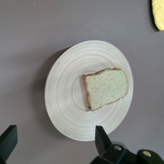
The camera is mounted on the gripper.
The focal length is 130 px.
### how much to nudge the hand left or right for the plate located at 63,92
Right: 0.007 meters.

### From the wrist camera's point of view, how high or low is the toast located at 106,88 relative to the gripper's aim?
Up: 0.025 meters.

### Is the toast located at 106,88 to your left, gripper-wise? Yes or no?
No.

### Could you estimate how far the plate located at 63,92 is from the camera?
0.381 meters.

